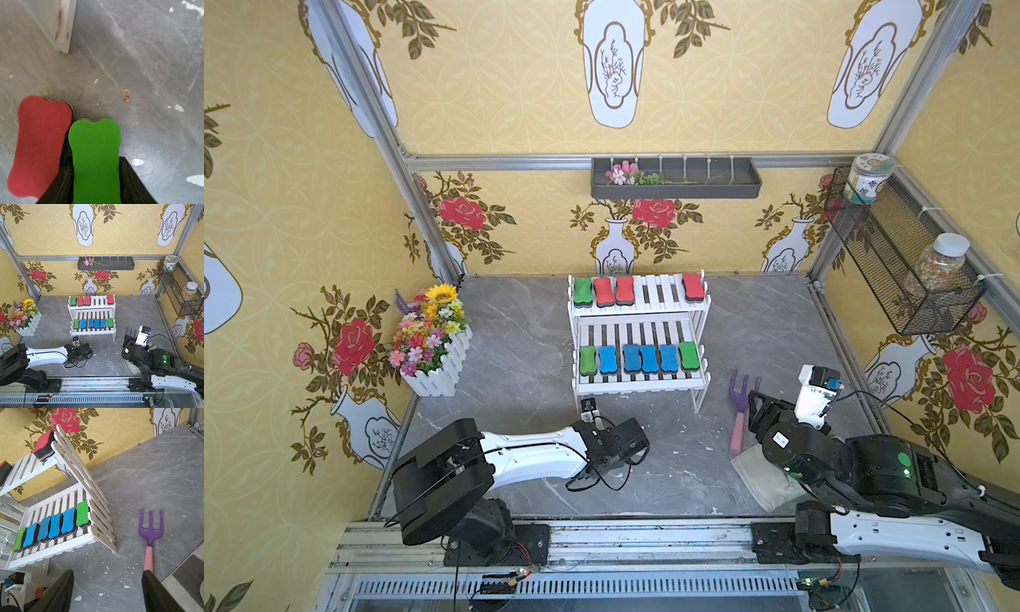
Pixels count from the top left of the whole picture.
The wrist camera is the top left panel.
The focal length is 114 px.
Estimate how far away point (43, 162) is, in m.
0.087
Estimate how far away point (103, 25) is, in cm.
10.3
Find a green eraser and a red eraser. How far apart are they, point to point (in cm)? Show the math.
Green eraser: pixel (95, 137), depth ~ 8.4 cm
Red eraser: pixel (41, 141), depth ~ 8.7 cm
Offset across the image ~ 4.1 cm
Depth offset = 8.7 - 8.4 = 0.3 cm
Straight-line distance = sqrt(offset across the image**2 + depth offset**2) = sqrt(4.1**2 + 0.3**2) = 4.1 cm
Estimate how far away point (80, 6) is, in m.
0.101
